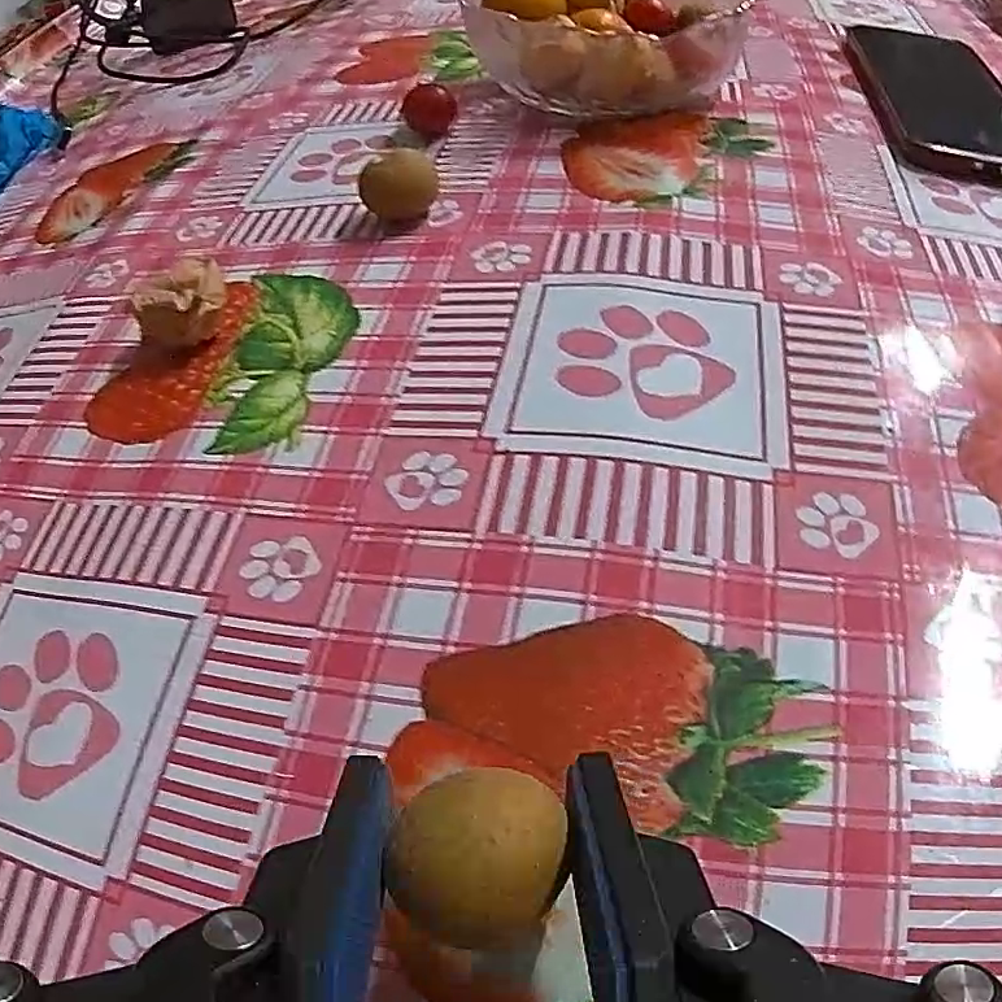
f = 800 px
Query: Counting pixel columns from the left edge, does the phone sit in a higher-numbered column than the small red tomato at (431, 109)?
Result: yes
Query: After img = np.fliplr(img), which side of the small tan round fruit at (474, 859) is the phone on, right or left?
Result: left
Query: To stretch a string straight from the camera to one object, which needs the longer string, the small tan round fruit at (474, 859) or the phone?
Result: the phone
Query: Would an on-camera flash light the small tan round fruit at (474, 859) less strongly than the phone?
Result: no
